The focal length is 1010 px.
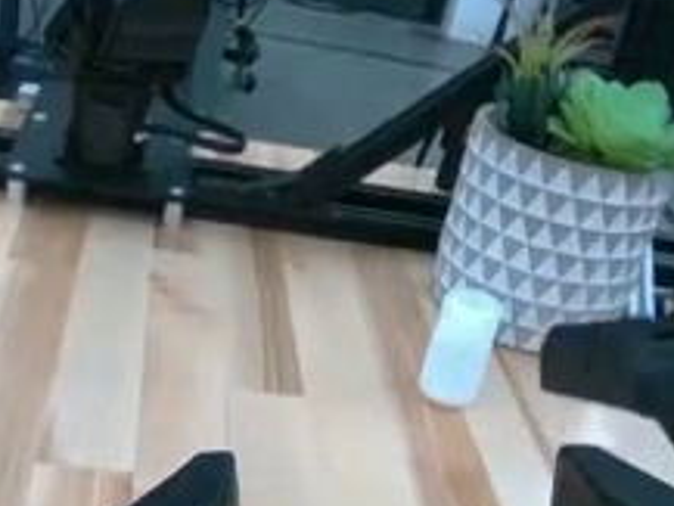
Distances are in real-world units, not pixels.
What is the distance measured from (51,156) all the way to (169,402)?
10.43 inches

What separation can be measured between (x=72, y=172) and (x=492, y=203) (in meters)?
0.284

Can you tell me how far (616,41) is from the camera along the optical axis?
0.721m

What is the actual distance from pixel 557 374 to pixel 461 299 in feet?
0.854

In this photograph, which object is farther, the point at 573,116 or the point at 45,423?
the point at 573,116

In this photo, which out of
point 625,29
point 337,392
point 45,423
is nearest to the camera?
point 45,423

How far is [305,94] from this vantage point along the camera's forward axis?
3765 mm

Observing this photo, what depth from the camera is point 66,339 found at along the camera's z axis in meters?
0.535

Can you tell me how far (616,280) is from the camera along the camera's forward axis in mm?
646

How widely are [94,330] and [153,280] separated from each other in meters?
0.078

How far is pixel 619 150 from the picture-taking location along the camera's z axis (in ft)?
2.025

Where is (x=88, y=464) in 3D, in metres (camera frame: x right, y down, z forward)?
(-0.113, 0.096, 0.446)

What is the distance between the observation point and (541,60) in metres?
0.653

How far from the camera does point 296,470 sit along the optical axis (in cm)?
47.7

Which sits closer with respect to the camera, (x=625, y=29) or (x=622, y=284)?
(x=622, y=284)

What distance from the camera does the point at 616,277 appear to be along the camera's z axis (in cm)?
64.4

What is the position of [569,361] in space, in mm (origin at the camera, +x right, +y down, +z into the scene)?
(69, 33, 300)

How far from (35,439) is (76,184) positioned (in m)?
0.266

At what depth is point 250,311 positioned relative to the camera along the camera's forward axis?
612 millimetres

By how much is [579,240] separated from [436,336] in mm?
117

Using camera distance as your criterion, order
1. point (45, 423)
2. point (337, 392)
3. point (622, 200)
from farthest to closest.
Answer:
point (622, 200) → point (337, 392) → point (45, 423)

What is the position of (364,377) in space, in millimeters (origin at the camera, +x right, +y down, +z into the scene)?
(15, 71, 572)
